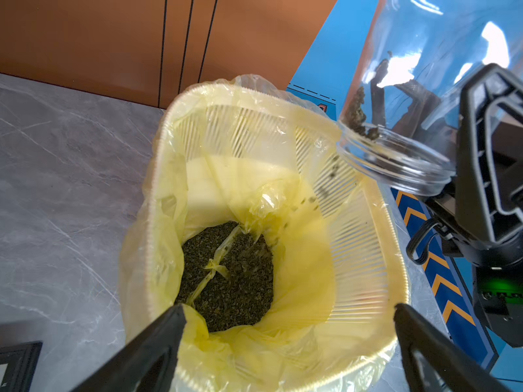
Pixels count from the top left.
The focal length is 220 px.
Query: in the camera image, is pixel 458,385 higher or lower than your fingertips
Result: Pixel 458,385 is lower in the camera image.
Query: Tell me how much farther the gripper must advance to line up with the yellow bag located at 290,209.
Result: Around 27.7 centimetres to go.
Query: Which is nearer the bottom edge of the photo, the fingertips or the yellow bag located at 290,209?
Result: The fingertips are closer to the bottom edge than the yellow bag located at 290,209.
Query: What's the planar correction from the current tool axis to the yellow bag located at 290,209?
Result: Move 0.2 centimetres to the left and 11.6 centimetres down.
